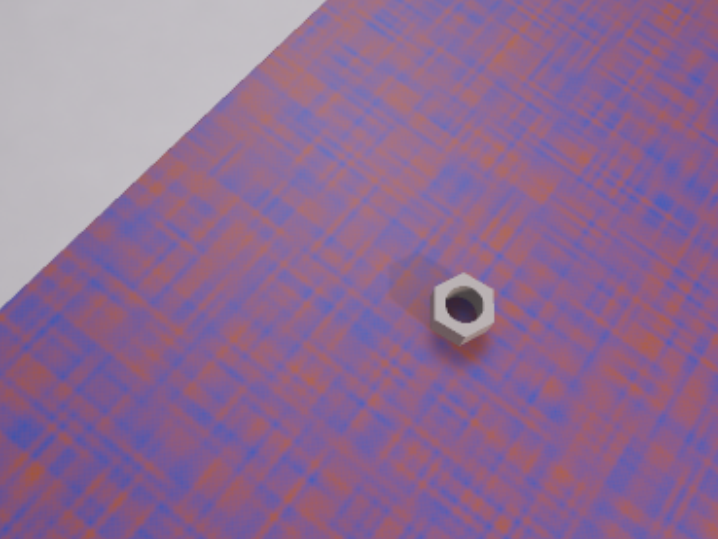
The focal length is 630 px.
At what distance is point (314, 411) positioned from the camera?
10.28 inches

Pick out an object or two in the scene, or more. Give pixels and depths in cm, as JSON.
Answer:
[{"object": "nut", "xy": [473, 296], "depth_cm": 27.8}]

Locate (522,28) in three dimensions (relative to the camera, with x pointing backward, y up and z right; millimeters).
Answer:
(-347, 127, 88)

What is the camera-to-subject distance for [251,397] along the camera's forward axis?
0.860ft

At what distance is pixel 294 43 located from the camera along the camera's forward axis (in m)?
0.33

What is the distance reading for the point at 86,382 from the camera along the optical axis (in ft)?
0.86

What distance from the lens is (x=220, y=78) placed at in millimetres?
1445

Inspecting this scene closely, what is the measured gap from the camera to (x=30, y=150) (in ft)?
4.42

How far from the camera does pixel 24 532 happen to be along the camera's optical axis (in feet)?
0.78

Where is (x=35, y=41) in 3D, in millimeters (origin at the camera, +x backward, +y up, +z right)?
(-1452, 481, -691)

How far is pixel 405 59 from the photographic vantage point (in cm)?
33.4
